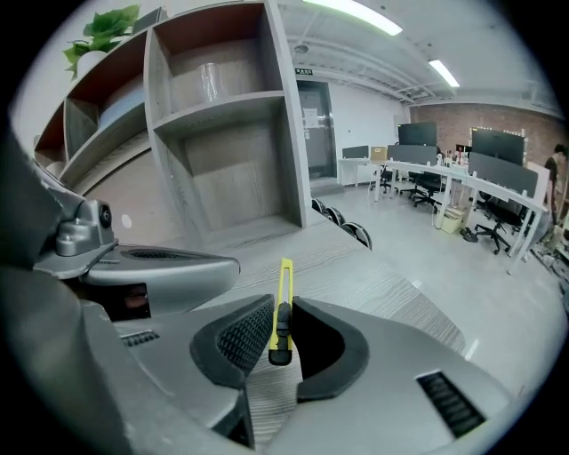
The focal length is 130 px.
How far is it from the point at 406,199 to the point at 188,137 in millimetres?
3277

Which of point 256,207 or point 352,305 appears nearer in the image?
point 352,305

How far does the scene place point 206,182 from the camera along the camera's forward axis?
12.78 inches

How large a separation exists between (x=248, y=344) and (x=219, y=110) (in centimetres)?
30.6

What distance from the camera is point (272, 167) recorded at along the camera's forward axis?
13.70 inches

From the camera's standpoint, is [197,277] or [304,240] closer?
[197,277]

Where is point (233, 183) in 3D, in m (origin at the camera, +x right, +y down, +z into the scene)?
(-0.140, -0.120, 0.345)

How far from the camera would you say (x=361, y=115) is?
2485mm

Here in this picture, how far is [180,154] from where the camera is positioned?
0.773 feet

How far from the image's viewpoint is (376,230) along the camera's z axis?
56.86 inches

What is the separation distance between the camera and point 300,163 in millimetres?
251

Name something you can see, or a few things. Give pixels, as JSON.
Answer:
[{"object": "knife", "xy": [285, 287]}]

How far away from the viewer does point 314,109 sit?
2.381 meters

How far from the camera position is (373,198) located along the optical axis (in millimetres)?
2374

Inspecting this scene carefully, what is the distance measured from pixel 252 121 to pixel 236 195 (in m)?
0.197

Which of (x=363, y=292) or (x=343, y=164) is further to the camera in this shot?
(x=343, y=164)

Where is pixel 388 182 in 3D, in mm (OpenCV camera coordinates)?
(2309, -1000, 2486)

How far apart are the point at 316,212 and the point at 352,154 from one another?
9.262 feet
